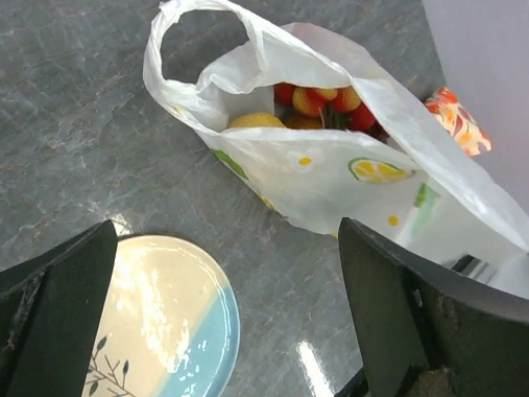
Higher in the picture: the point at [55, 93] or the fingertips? The point at [55, 93].
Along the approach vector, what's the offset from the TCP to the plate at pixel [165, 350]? 4.6 cm.
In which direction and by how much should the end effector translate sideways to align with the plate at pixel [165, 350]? 6.4 cm left.
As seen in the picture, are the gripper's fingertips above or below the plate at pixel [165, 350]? Above.
